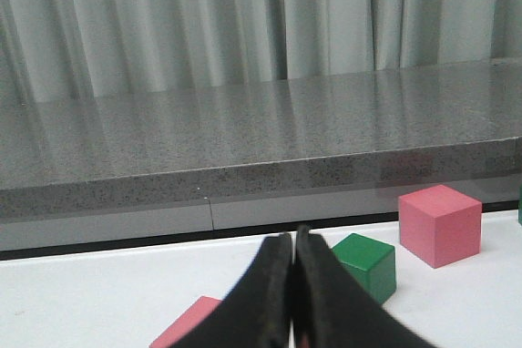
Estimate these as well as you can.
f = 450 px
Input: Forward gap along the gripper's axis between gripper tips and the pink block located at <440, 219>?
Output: Roughly 29.4 centimeters
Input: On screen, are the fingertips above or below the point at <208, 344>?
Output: Above
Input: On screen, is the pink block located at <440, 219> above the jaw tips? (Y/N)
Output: Y
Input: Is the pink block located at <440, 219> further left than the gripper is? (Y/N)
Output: N
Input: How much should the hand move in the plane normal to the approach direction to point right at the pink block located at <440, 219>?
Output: 15.0 centimeters to the right, 13.5 centimeters down
